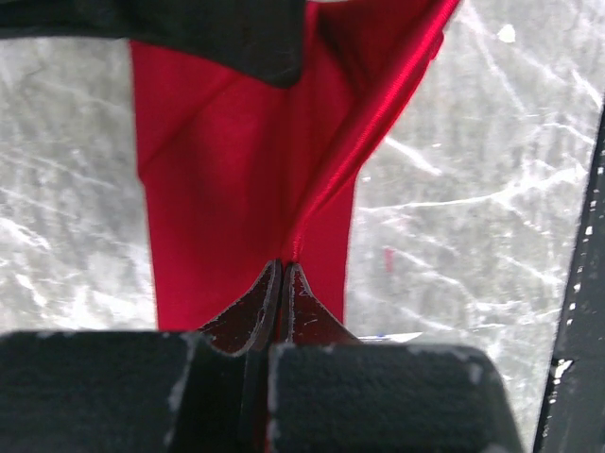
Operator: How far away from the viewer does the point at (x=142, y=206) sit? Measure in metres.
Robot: Approximately 0.17 m.
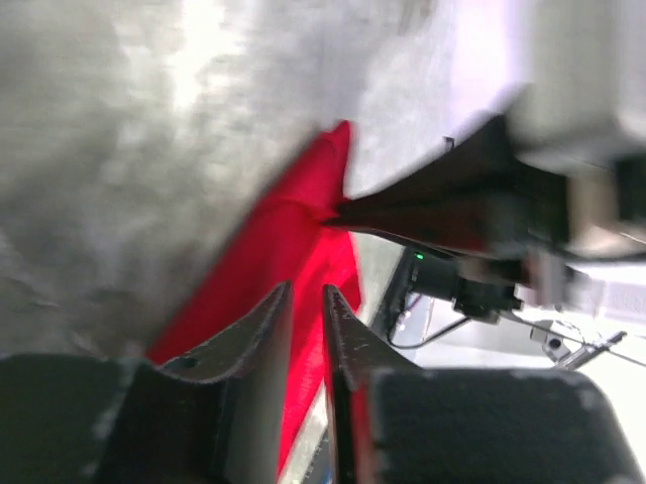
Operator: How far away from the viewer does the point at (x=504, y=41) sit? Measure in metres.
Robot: Approximately 0.56 m.
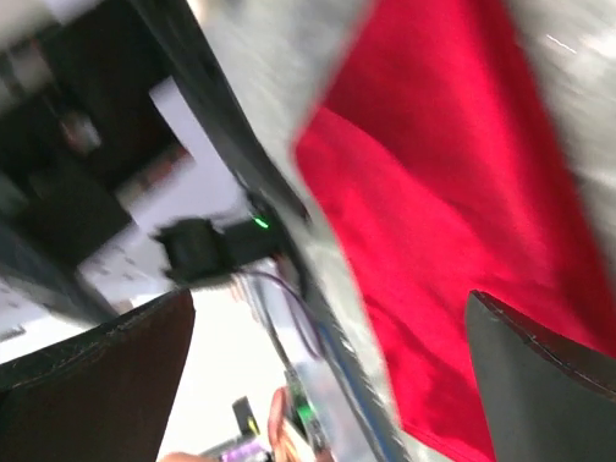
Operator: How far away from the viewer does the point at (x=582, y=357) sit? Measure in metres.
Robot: Approximately 0.09 m.
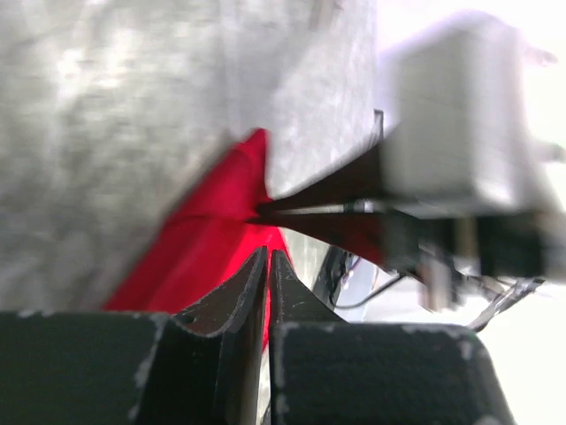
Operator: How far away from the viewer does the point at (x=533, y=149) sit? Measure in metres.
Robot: Approximately 0.07 m.
